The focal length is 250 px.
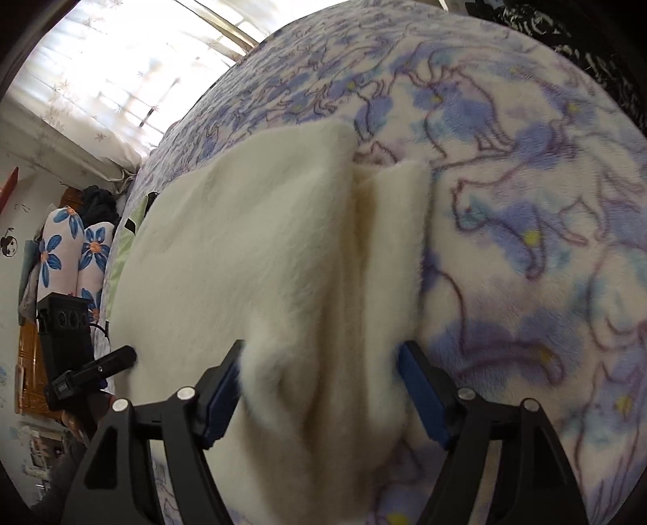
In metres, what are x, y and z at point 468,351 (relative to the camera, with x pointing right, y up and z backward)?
(0.071, -0.036, -0.104)

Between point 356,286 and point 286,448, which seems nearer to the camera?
point 286,448

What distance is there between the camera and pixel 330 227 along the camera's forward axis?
0.116 meters

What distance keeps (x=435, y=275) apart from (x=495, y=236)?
4.3cm

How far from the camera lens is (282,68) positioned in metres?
0.361

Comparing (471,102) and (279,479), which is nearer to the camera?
(279,479)

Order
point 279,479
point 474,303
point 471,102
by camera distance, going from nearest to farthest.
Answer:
point 279,479
point 474,303
point 471,102

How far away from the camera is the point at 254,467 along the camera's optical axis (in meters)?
0.092

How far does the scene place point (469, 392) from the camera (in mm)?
69

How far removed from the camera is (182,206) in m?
0.202

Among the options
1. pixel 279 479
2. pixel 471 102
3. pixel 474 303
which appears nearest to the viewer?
pixel 279 479

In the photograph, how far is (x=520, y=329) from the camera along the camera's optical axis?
9.1 cm

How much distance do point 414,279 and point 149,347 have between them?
0.640 ft

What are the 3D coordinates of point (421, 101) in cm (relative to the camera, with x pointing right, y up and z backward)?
(8.4, 15.4, -16.2)

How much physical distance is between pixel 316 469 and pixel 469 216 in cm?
16.1

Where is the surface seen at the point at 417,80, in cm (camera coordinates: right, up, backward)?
(8.8, 18.8, -16.6)

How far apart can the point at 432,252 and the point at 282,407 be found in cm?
11.3

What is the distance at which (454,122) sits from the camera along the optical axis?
141 mm

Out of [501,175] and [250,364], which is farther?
[501,175]

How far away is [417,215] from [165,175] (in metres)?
0.678

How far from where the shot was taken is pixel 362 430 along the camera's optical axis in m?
0.105

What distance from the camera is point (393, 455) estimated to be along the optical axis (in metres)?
0.104
